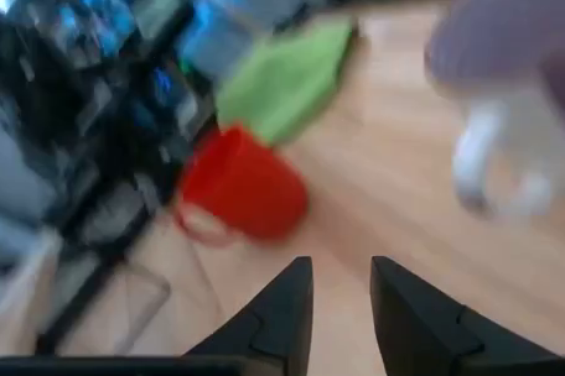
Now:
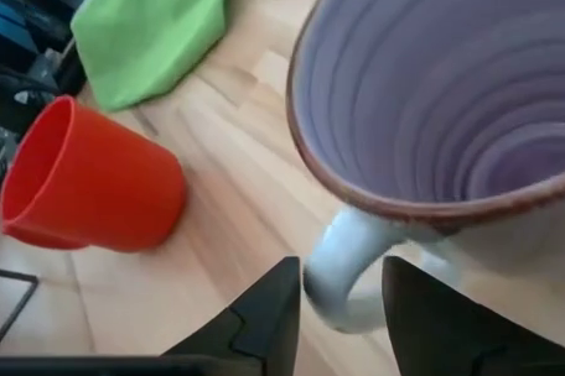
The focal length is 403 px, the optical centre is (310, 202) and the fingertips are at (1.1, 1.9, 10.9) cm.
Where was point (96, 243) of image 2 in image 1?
[244, 230]
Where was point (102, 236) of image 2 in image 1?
[250, 226]
